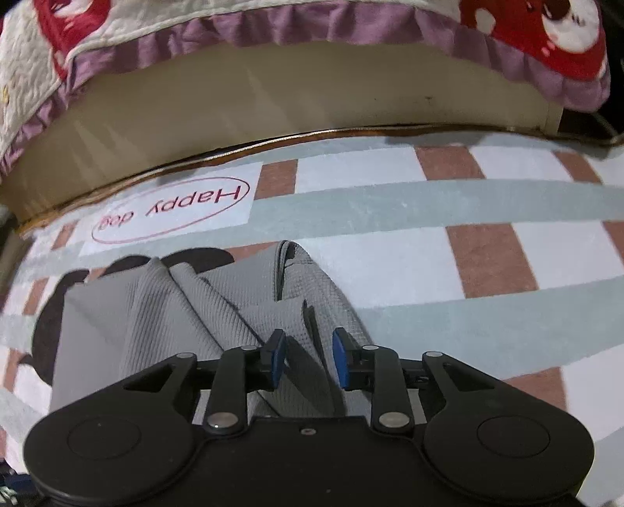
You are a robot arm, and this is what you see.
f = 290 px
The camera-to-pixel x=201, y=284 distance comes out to 0.18 m.
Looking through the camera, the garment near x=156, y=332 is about 0.17 m away.
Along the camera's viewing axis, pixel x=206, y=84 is 0.30 m out.
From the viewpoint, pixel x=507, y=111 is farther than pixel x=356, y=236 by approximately 0.04 m.
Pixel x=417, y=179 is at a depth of 0.26 m.
